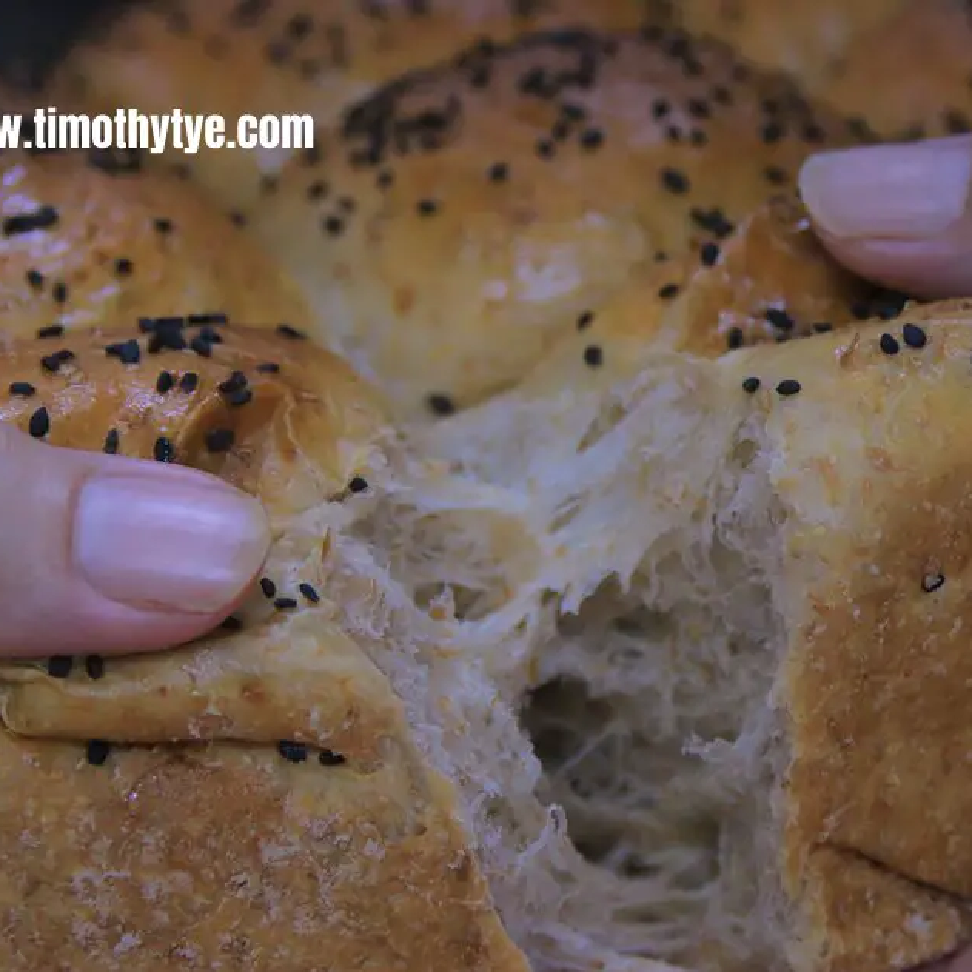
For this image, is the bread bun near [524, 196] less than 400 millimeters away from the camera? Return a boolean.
True

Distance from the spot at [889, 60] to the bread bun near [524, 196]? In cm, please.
Around 4.6 centimeters.

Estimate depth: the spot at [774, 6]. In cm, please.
Around 21.8 centimeters.

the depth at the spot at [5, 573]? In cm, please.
Around 15.3 centimeters.

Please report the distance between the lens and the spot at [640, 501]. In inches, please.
Around 6.9 inches.

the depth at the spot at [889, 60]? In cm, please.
Around 20.9 centimeters.

